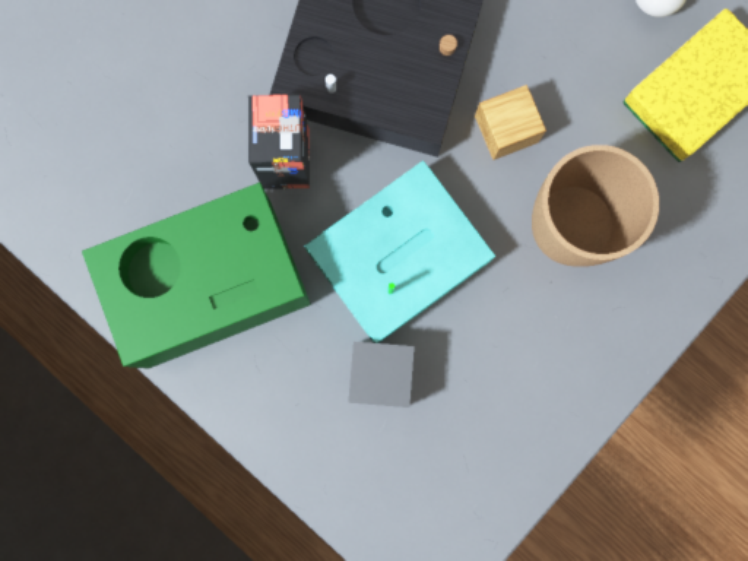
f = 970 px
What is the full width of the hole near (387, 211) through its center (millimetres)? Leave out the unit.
9
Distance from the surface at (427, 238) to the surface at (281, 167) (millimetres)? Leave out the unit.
129
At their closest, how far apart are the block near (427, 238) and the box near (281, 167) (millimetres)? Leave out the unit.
42
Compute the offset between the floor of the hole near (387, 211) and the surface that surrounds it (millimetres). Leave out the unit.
13
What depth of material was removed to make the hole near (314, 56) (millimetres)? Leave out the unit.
5
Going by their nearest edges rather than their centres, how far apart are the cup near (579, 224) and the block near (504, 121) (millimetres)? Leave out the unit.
33
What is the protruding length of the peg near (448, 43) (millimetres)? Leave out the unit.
10
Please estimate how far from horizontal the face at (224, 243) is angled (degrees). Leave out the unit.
0
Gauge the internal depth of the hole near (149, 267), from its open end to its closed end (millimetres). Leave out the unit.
29
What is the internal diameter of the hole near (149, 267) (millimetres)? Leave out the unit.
45
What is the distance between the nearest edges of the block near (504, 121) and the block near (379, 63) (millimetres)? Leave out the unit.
20
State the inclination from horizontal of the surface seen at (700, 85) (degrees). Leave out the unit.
0
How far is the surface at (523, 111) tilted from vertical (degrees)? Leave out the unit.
90
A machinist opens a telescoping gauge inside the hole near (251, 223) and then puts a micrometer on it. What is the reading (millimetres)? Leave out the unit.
12
